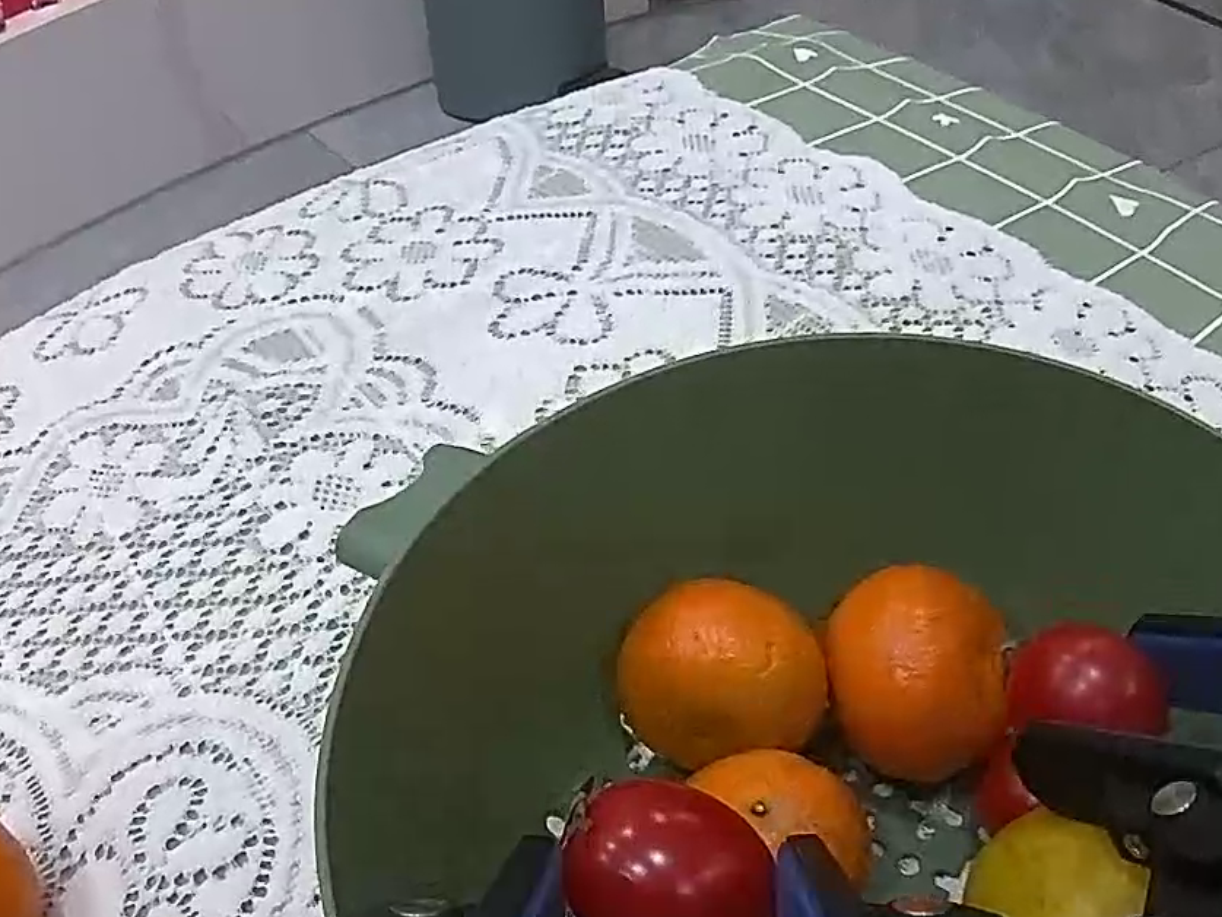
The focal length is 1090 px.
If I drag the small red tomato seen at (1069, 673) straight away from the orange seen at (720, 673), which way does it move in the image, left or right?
right
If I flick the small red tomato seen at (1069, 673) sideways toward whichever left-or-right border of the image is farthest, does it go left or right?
left
